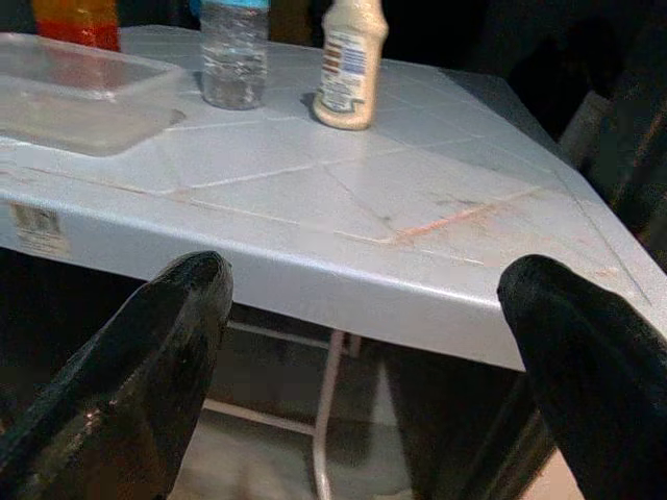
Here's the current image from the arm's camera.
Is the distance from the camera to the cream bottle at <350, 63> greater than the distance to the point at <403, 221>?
yes
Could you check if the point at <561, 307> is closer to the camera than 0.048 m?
no
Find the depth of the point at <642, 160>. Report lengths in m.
0.33 m
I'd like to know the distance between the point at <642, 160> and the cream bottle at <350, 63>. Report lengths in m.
0.25 m
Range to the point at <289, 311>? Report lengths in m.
0.23 m
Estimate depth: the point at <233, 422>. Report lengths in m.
0.88 m
